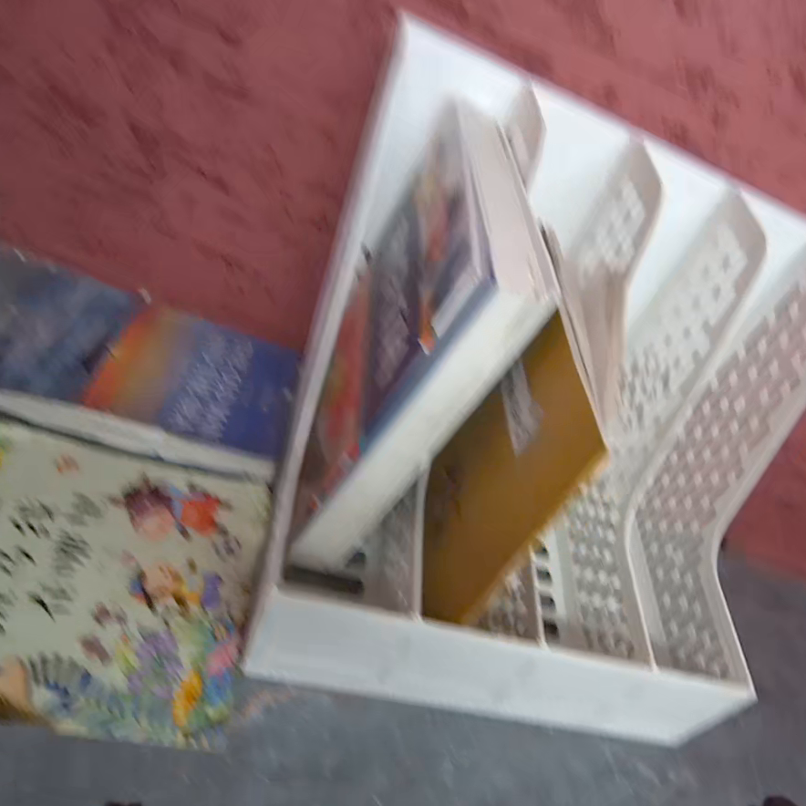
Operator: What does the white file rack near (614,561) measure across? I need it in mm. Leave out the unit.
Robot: 339
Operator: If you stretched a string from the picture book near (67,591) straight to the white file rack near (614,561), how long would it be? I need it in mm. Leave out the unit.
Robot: 374
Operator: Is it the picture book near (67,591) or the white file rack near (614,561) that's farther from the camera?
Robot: white file rack
